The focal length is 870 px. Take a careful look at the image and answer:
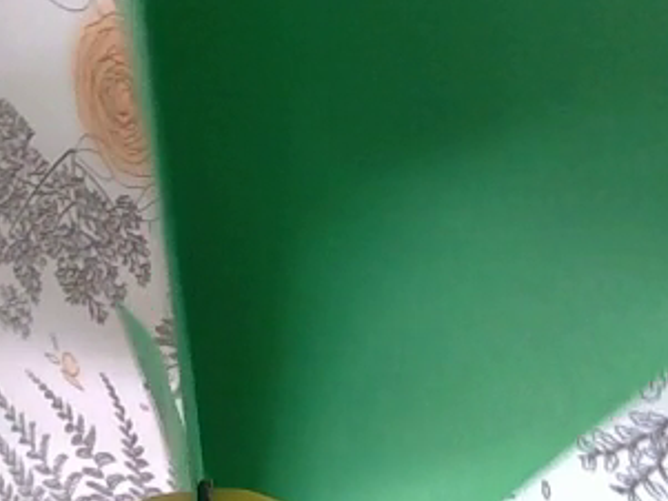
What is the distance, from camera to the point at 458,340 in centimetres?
13.9

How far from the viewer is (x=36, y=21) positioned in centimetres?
20.8

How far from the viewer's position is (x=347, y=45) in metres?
0.128

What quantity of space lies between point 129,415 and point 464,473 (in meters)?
0.113

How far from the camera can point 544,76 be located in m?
0.118

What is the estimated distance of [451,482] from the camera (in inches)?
6.06

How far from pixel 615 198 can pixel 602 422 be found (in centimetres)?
3.8

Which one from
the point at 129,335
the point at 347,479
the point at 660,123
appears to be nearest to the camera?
the point at 660,123

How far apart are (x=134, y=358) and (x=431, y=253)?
115 mm

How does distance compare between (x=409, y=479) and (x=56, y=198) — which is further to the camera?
(x=56, y=198)

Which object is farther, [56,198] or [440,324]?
[56,198]

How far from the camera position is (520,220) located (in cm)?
12.7

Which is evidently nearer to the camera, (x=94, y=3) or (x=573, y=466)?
(x=573, y=466)

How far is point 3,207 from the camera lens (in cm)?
24.6

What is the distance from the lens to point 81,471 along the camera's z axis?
261mm

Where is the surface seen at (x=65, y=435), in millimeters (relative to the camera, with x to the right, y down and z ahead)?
(-83, 57, 261)

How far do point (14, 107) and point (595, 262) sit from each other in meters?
0.163

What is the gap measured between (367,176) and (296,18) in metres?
0.026

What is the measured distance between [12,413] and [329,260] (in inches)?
7.19

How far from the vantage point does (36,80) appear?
21.6 cm

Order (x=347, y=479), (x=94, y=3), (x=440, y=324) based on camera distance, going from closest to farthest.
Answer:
(x=440, y=324) < (x=347, y=479) < (x=94, y=3)

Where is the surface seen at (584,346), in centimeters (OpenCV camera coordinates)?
(3.5, 1.4, 13.3)

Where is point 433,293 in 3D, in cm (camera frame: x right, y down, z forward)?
(1.5, 0.6, 13.7)
